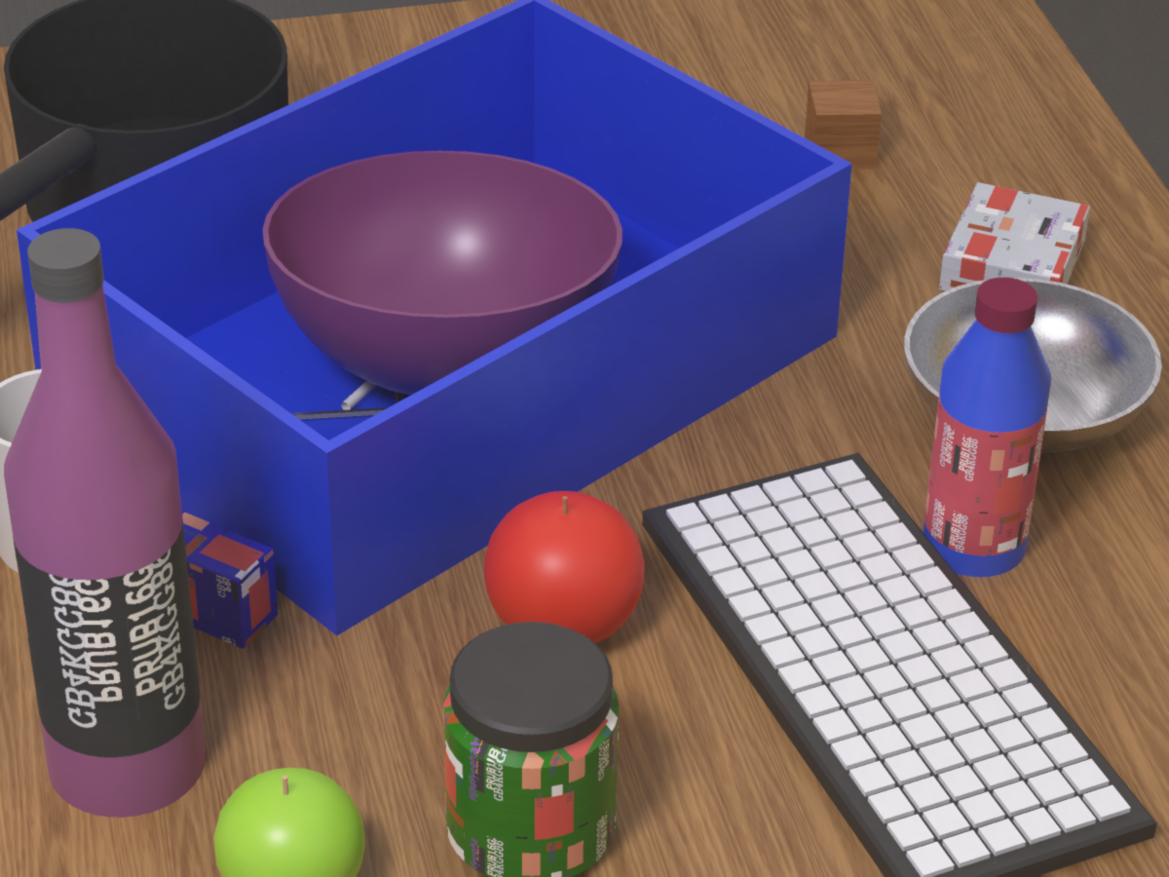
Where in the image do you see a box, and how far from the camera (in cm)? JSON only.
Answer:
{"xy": [1014, 238], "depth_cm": 166.7}

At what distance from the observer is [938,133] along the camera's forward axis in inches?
71.17

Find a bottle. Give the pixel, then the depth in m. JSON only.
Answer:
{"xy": [989, 435], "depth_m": 1.407}

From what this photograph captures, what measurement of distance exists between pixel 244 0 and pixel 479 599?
8.063 ft

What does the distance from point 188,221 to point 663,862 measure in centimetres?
49.3

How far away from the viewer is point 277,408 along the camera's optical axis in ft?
4.513

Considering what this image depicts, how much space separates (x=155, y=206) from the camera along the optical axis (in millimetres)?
1549

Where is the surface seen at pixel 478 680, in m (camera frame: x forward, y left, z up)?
(1.252, 0.048, -0.109)

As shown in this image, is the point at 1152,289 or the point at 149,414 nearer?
the point at 149,414

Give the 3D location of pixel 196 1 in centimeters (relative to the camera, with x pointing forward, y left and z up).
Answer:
(174.9, 24.4, 27.4)

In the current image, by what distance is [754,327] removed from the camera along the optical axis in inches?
61.61

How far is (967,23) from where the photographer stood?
191.8 centimetres

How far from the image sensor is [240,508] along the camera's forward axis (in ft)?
4.729

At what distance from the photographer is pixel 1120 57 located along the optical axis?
12.103ft

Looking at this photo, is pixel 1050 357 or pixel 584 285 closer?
pixel 584 285

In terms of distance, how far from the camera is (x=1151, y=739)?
4.507 ft

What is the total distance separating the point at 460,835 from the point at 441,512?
0.209 meters

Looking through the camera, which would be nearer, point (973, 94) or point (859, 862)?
point (859, 862)

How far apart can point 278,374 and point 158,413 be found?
0.451ft
